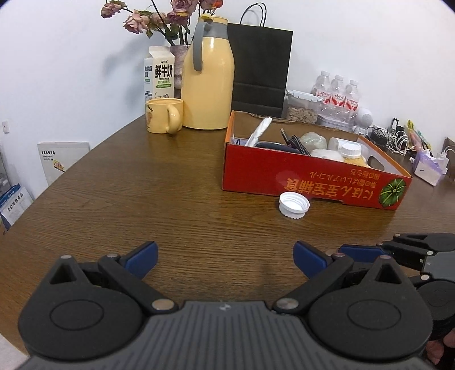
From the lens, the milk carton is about five hundred twenty-eight millimetres away.
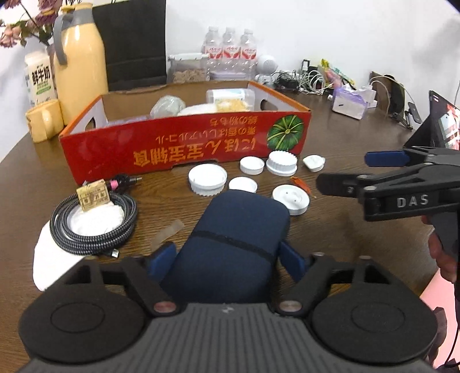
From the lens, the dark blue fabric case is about one hundred forty-five millimetres away.
